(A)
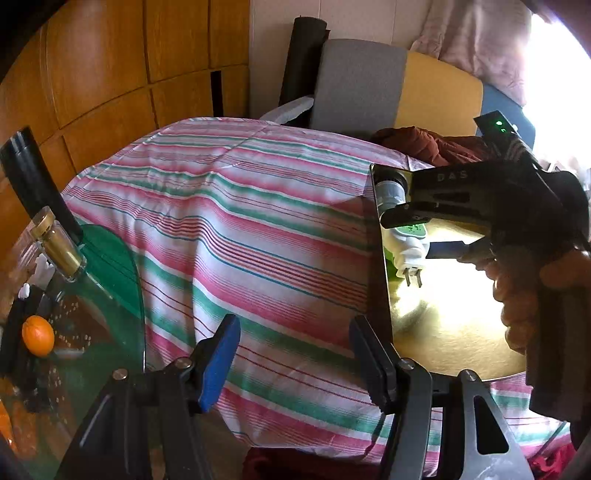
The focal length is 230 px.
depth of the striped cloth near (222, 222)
~26.8 cm

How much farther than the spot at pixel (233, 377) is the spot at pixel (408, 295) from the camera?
~5.2 cm

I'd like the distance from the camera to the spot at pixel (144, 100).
~53.9 cm

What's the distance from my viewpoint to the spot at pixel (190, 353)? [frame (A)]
~16.4 cm

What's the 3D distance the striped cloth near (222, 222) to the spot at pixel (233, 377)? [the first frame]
~18.2 cm

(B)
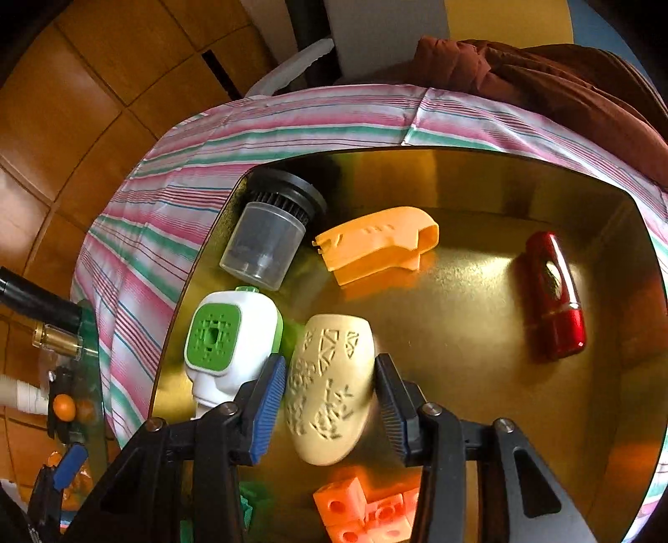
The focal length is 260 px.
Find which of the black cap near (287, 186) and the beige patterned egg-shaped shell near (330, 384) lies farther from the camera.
the black cap

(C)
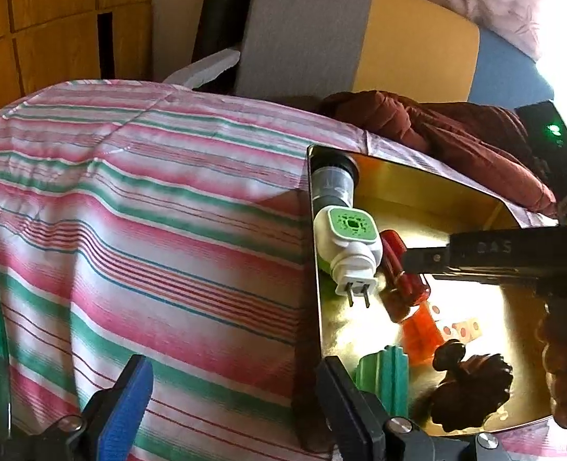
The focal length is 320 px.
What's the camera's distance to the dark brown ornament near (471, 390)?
~15.7 cm

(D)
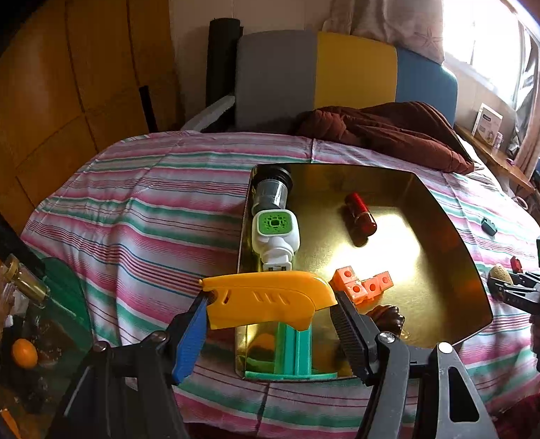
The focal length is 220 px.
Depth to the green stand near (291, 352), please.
~14.3 cm

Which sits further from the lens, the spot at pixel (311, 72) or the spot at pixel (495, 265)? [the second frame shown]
the spot at pixel (311, 72)

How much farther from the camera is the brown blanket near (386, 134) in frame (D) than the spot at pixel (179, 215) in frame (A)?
16.4 cm

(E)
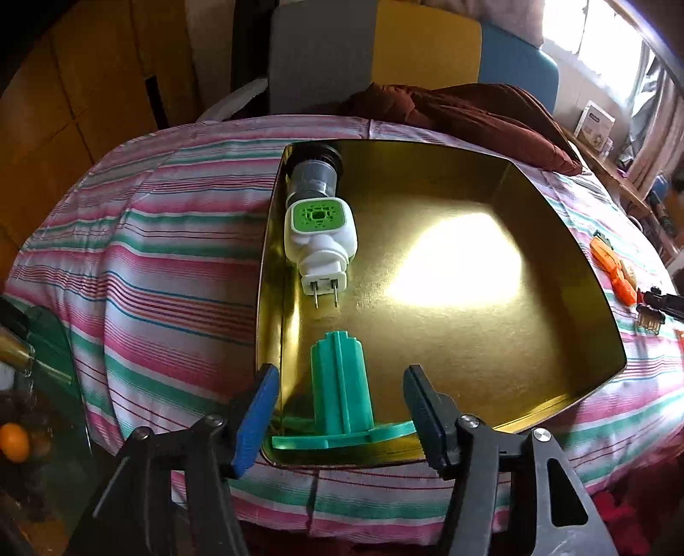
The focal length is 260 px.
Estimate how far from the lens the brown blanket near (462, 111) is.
~35.2 cm

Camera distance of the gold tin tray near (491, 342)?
~18.2 cm

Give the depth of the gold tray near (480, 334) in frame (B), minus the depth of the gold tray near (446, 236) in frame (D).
-10.8 cm

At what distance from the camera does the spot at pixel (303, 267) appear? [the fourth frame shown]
~24.6 cm

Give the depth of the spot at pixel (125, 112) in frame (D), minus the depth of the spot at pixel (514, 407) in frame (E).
62.9 cm

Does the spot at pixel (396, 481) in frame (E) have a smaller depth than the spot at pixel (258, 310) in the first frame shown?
yep

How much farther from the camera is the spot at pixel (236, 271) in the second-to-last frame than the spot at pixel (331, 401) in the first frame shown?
10.1 cm

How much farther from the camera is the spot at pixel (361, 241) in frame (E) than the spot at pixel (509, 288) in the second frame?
10.6 cm

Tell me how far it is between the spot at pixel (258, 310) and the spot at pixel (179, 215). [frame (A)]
~18.0 cm

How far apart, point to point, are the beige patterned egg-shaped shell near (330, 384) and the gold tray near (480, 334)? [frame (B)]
~8.6 cm

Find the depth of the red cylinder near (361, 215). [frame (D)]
~27.8 cm

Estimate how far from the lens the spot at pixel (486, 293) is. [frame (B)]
~12.7 cm

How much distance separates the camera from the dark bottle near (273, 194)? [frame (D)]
~27.3 cm

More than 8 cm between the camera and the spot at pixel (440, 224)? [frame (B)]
yep

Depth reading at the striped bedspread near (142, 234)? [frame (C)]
~26.4 cm

